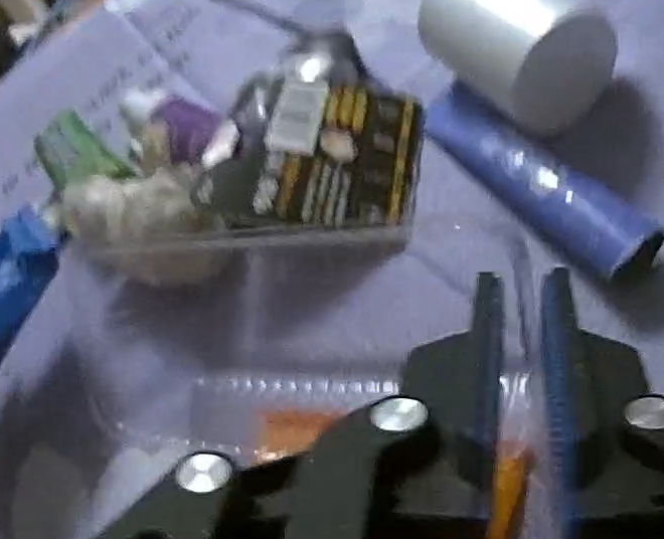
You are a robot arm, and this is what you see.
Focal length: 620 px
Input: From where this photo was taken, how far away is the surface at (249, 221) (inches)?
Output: The camera is 7.6 inches from the surface at (249, 221).
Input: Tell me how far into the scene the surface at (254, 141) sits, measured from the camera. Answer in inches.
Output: Somewhere near 7.8 inches.
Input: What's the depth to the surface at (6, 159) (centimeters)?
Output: The surface at (6, 159) sits about 36.2 centimeters away.
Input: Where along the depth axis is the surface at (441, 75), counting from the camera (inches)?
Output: Its depth is about 8.7 inches.
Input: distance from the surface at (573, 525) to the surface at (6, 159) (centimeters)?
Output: About 39.1 centimeters.
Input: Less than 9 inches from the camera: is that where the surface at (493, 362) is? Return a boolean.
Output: True
